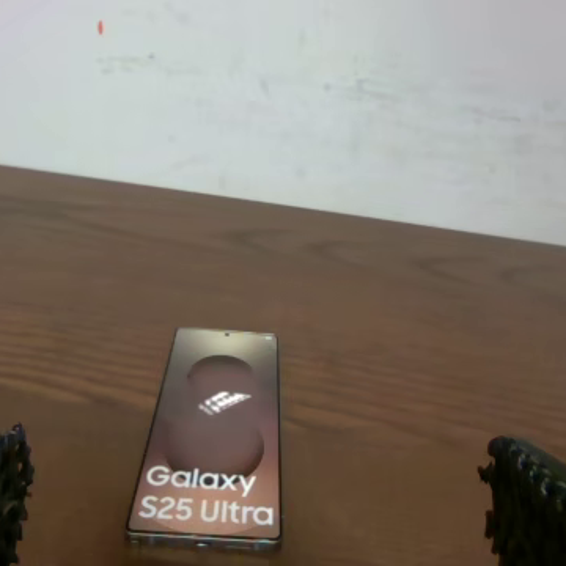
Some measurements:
**The phone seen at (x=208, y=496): nearer than 10 inches to the end effector's fingertips? Answer in JSON.**
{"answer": true}

